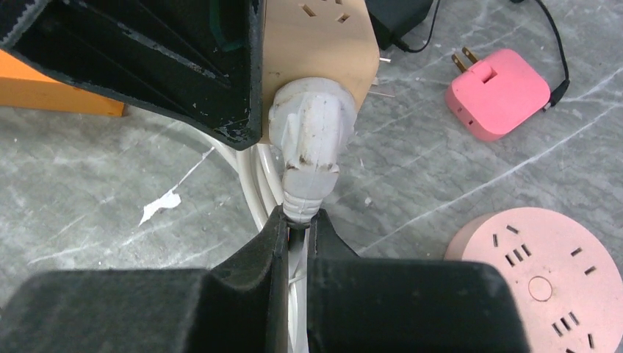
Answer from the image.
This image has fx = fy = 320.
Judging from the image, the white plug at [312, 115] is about 5.1 centimetres long.
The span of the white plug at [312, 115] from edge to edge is 2.6 centimetres.
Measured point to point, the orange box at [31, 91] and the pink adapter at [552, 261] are 37.0 centimetres apart.
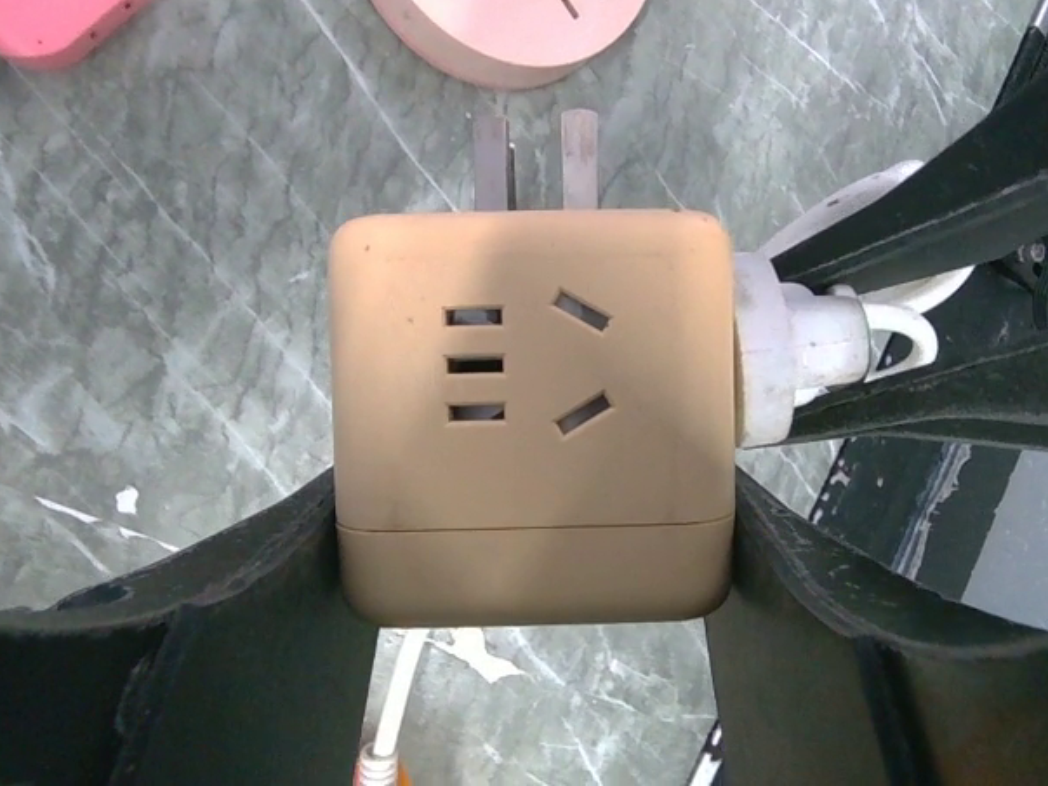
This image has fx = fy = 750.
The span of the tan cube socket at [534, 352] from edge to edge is 5.4 centimetres.
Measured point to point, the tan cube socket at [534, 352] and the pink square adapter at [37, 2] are 19.2 centimetres apart.
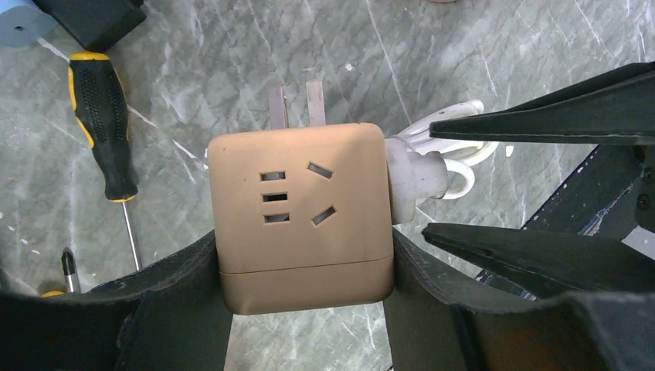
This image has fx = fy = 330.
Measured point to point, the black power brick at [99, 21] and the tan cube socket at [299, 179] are 14.9 centimetres apart.
